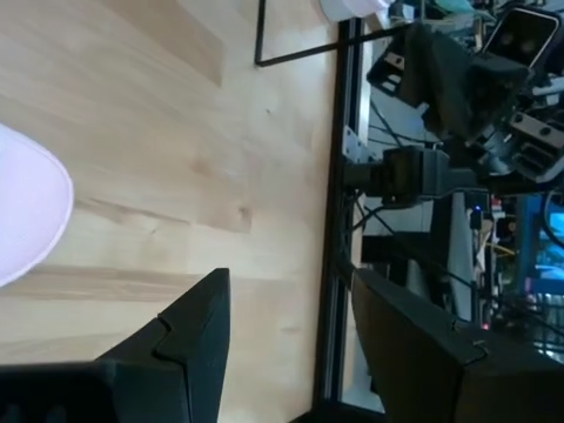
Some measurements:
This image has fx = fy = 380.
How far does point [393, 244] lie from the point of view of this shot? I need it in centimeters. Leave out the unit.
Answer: 88.4
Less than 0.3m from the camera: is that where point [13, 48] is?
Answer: yes
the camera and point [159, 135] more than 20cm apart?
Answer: yes
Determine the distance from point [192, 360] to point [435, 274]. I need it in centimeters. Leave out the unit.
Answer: 92.2
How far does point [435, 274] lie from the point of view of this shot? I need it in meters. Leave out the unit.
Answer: 0.900
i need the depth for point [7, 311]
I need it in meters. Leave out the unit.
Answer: 0.211
